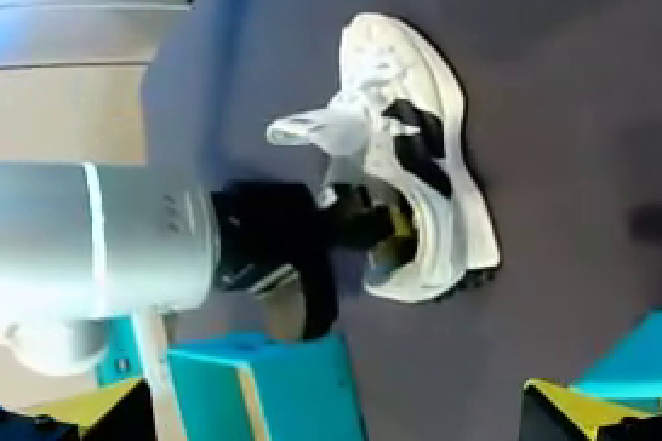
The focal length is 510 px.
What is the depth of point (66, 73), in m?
2.112
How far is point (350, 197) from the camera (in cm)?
36.9
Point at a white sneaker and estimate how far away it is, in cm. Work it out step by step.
Location: (394, 124)
Edges: (340, 74), (469, 270)
Size in pixels = √((469 − 340)² + (270 − 74)²) = 235 px
True size ≈ 21.2 cm
Depth = focal length × true size ÷ size in pixels = 510 × 21.2 ÷ 235 = 46.0 cm
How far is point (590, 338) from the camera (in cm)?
38.6
